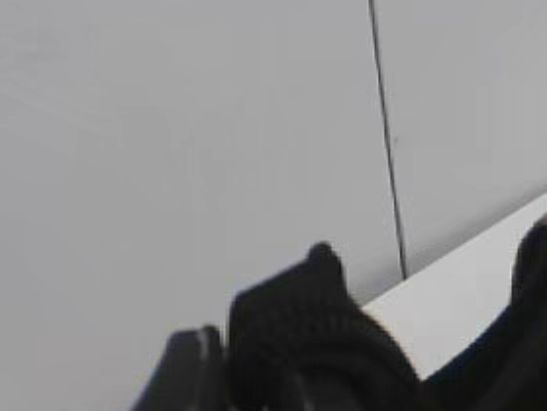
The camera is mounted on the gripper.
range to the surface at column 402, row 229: 66 centimetres
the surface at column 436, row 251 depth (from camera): 69 centimetres
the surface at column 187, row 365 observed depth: 11 centimetres
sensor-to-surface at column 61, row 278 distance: 50 centimetres
